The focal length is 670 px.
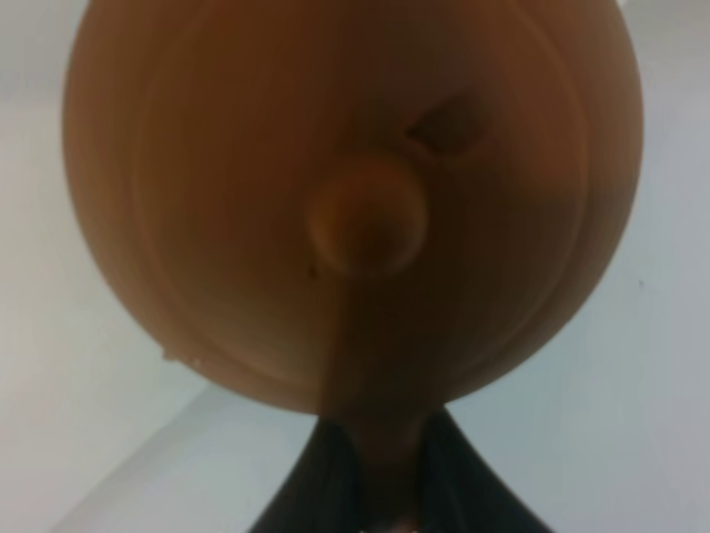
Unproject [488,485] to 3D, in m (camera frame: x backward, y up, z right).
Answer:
(-0.089, -0.028, 0.018)

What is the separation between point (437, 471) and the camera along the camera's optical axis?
93 millimetres

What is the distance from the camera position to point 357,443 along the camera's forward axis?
101 millimetres

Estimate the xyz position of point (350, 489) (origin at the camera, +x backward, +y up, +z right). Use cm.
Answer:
(-9.6, -3.1, 0.0)

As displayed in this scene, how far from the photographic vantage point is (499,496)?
0.09m

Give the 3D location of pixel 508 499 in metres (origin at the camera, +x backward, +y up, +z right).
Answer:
(-0.086, -0.029, 0.020)

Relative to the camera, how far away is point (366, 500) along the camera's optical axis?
0.350ft

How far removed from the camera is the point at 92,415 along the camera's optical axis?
0.978ft

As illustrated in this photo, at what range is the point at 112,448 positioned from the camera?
0.30m

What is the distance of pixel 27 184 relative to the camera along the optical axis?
22.9cm

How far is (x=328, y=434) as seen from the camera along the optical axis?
0.346 ft

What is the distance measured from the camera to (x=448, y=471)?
0.09 m
